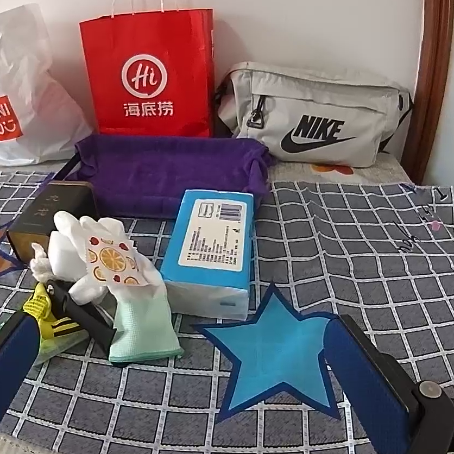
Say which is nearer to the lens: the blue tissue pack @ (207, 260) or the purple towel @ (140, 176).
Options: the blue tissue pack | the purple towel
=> the blue tissue pack
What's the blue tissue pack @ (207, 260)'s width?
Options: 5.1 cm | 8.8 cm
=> 8.8 cm
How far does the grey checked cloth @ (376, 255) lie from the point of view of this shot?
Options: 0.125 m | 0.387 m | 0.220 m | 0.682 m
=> 0.387 m
